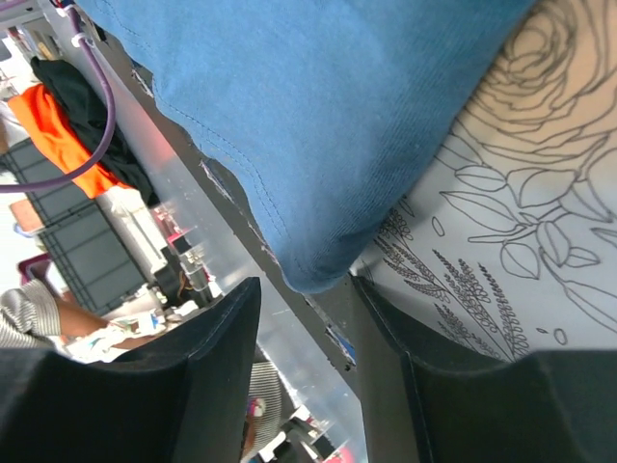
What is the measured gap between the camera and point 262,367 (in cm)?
89.2

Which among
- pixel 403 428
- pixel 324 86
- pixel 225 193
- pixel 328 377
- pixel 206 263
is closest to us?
pixel 403 428

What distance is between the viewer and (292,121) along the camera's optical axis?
0.349 feet

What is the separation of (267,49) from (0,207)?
2.586 m

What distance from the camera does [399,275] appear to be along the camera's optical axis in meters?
0.121

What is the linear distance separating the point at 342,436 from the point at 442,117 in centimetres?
44.3

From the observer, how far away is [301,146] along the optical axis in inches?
4.25

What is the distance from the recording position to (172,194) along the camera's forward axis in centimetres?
48.3

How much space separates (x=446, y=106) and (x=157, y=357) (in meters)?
0.069

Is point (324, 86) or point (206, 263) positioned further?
point (206, 263)

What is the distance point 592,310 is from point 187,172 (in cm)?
29.9

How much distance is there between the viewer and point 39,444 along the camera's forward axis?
0.033 metres

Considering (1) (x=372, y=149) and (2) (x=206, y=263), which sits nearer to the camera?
(1) (x=372, y=149)

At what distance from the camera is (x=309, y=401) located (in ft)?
1.682

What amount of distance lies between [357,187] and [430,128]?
0.083ft

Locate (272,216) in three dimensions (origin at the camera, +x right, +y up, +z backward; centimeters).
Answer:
(-1.4, 0.7, -14.8)

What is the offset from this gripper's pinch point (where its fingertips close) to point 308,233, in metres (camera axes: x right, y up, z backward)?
(0.001, 0.020, 0.027)

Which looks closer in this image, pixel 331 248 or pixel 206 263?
pixel 331 248

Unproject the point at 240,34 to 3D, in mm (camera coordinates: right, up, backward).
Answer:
(-19, 57, -106)

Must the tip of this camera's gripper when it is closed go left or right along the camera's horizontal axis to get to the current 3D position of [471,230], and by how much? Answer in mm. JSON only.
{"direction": "right", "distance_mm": 37}

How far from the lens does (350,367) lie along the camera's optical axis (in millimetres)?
217

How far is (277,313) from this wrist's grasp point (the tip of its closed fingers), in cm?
19.7

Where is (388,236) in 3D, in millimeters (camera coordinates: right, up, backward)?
(24, 0, -114)

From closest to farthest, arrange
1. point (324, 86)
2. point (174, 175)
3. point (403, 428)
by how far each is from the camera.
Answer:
point (403, 428) < point (324, 86) < point (174, 175)

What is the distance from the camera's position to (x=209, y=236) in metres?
0.413

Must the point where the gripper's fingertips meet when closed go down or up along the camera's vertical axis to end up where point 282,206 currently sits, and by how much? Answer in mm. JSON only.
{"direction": "up", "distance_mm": 30}

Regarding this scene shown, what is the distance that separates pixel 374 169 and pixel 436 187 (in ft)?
0.049
